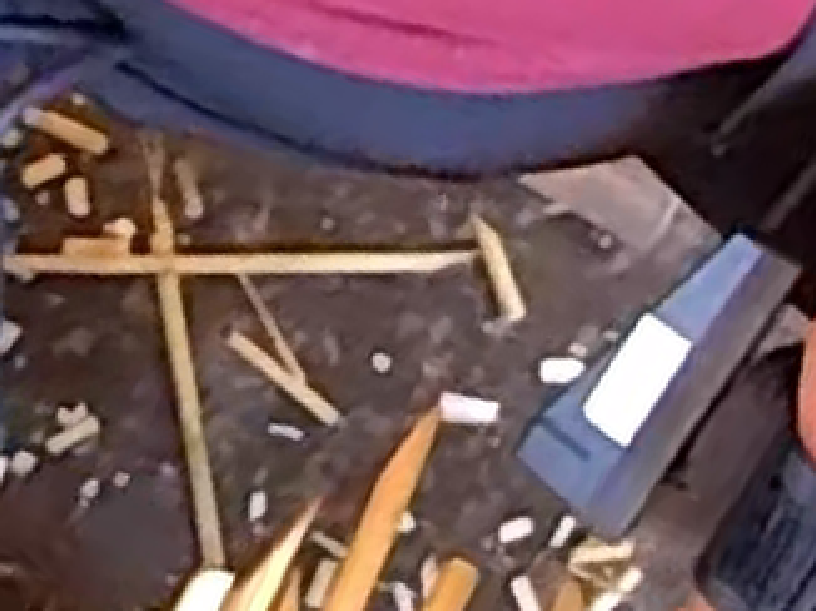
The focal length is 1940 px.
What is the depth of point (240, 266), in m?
0.762
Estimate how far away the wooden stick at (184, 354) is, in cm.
74.6
